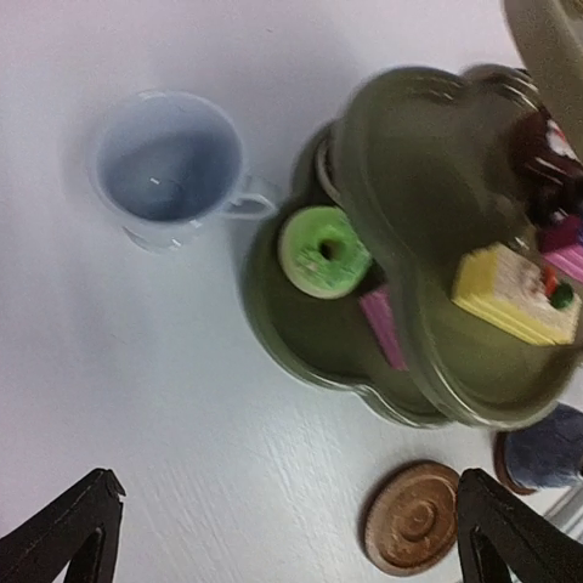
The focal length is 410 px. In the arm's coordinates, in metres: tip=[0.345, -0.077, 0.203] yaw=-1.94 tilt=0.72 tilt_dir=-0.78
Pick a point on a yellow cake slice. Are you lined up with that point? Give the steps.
Yellow cake slice: at (501, 286)
Going straight down, the gripper lands at: (197, 414)
Gap right in the picture ≈ 0.114 m
Gap up in the picture ≈ 0.068 m
Picture right, in the arm's axes = (cos(yaw), sin(yaw)) = (cos(-1.94), sin(-1.94)) = (-0.361, -0.933)
Picture up, in the arm's axes = (-sin(yaw), cos(yaw)) = (0.933, -0.361)
Move = gap right · picture right + gap up · picture up = 0.114 · (-0.361, -0.933) + 0.068 · (0.933, -0.361) = (0.022, -0.131) m
New position = tip + move = (0.345, -0.077) + (0.022, -0.131) = (0.367, -0.208) m
Distance to move = √(0.022² + (-0.131)²) = 0.133 m
Lined up (within 0.02 m)? 0.133 ≥ 0.02, so no
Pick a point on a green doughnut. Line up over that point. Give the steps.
Green doughnut: at (324, 260)
Going straight down, the gripper lands at: (197, 414)
Gap right in the picture ≈ 0.081 m
Gap up in the picture ≈ 0.110 m
Picture right, in the arm's axes = (cos(yaw), sin(yaw)) = (cos(-1.94), sin(-1.94)) = (-0.361, -0.933)
Picture up, in the arm's axes = (-sin(yaw), cos(yaw)) = (0.933, -0.361)
Move = gap right · picture right + gap up · picture up = 0.081 · (-0.361, -0.933) + 0.110 · (0.933, -0.361) = (0.073, -0.115) m
New position = tip + move = (0.345, -0.077) + (0.073, -0.115) = (0.418, -0.192) m
Distance to move = √(0.073² + (-0.115)²) = 0.136 m
Lined up before moving (within 0.02 m)? 0.136 ≥ 0.02, so no
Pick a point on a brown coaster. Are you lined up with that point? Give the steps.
Brown coaster: at (412, 516)
Going straight down, the gripper lands at: (197, 414)
Gap right in the picture ≈ 0.178 m
Gap up in the picture ≈ -0.100 m
Picture right, in the arm's axes = (cos(yaw), sin(yaw)) = (cos(-1.94), sin(-1.94)) = (-0.361, -0.933)
Picture up, in the arm's axes = (-sin(yaw), cos(yaw)) = (0.933, -0.361)
Move = gap right · picture right + gap up · picture up = 0.178 · (-0.361, -0.933) + (-0.100) · (0.933, -0.361) = (-0.158, -0.130) m
New position = tip + move = (0.345, -0.077) + (-0.158, -0.130) = (0.187, -0.207) m
Distance to move = √((-0.158)² + (-0.130)²) = 0.205 m
Lined up (within 0.02 m)? 0.205 ≥ 0.02, so no
